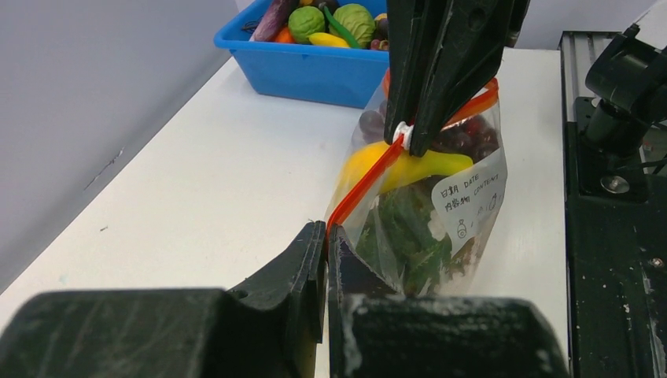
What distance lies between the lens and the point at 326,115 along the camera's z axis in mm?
610

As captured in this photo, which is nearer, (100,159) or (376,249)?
(376,249)

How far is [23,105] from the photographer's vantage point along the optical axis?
1.623 feet

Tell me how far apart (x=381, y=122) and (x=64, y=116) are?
56.9 centimetres

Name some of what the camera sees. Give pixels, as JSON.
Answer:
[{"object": "colourful plastic toy food", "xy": [363, 162]}]

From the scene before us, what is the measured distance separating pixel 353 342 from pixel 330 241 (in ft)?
0.299

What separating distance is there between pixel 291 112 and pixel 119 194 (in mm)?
324

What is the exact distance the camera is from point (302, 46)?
0.524m

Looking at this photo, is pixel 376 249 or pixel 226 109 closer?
pixel 376 249

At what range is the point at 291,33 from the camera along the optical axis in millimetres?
637

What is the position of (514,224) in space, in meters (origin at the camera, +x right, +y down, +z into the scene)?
(0.217, 0.039, 0.417)

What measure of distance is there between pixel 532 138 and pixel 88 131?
723 millimetres

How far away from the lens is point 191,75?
76.0 cm

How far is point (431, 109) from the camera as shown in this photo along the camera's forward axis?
188 mm

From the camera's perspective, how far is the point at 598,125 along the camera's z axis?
0.437m

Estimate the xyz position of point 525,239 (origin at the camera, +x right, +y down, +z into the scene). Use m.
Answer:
(0.223, 0.055, 0.404)

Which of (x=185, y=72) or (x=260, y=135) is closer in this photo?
(x=260, y=135)

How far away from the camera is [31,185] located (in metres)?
0.521
